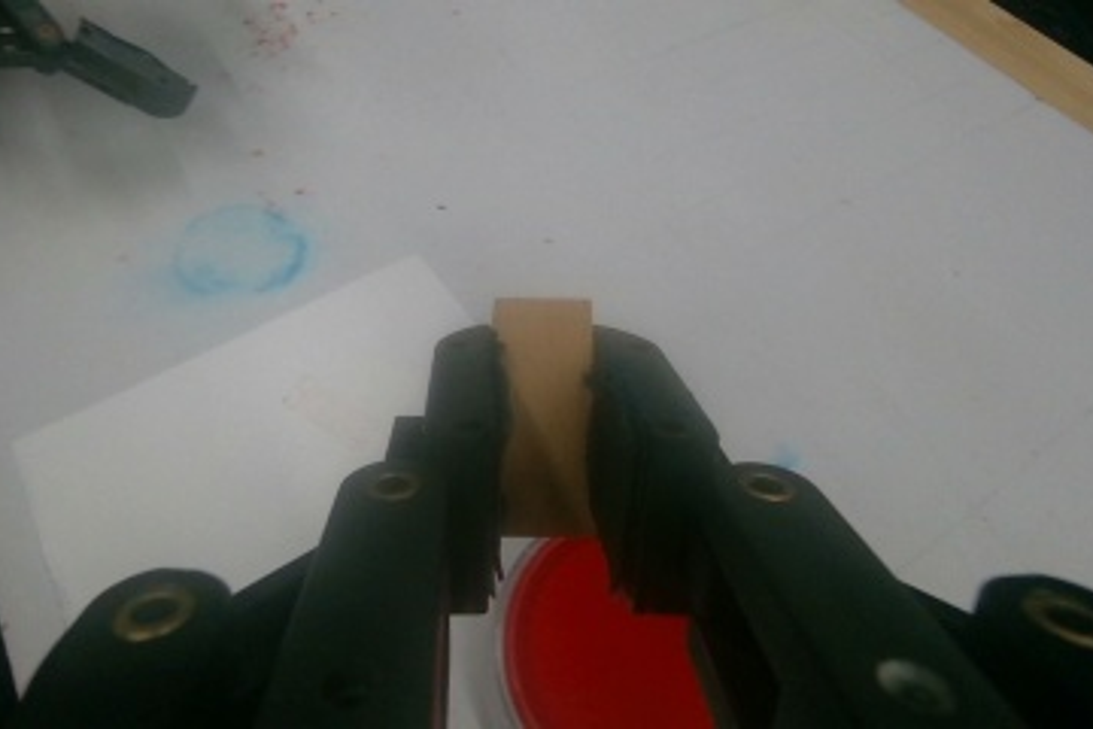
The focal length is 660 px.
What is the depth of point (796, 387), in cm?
23.6
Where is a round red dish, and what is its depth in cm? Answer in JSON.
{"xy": [596, 639], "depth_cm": 17.5}
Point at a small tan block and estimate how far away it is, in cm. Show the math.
Position in the image: (541, 399)
Endpoints: (543, 298), (546, 535)
Apparent size = √((546 − 543)² + (535 − 298)²) = 237 px
True size ≈ 3.5 cm
Distance from the camera = focal length × true size ÷ apparent size = 660 × 3.5 ÷ 237 = 9.7 cm
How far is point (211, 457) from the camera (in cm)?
20.6
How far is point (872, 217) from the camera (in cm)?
28.4
